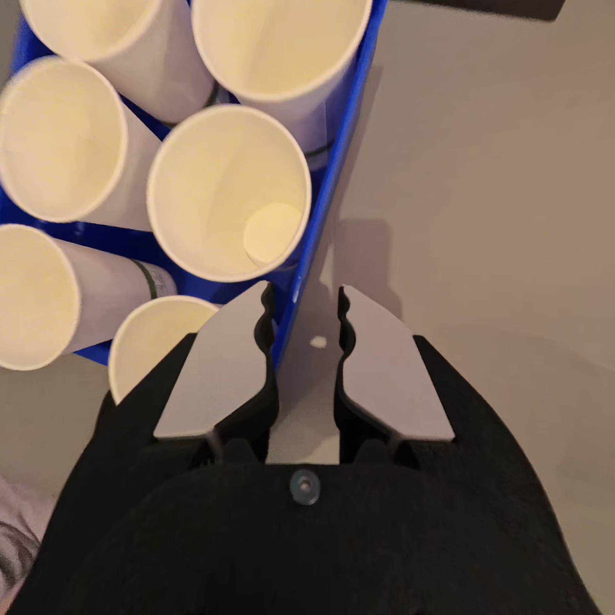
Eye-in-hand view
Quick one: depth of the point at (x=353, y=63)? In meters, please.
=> Around 0.138m.
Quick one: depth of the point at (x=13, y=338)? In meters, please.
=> Around 0.170m.
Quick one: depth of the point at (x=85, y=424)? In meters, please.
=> Around 0.291m.
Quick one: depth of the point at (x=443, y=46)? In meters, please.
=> Around 0.214m.
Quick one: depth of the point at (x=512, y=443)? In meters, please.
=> Around 0.061m.
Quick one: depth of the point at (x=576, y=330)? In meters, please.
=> Around 0.211m.
